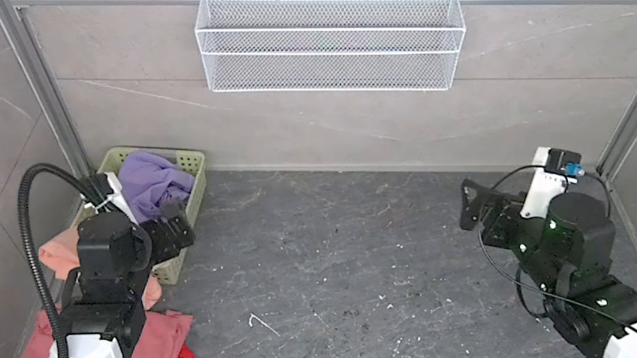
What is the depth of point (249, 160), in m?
1.251
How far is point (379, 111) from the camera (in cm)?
114.8
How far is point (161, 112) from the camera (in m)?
1.143
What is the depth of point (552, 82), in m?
1.090
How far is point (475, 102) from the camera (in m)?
1.109
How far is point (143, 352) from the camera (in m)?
0.885
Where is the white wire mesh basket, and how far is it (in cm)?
(250, 47), 95.3 cm
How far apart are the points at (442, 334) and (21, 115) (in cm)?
88.0
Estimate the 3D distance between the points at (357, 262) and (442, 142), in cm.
35.1
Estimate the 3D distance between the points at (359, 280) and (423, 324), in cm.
14.7
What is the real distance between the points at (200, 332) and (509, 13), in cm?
79.6
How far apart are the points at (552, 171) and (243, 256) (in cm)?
61.8
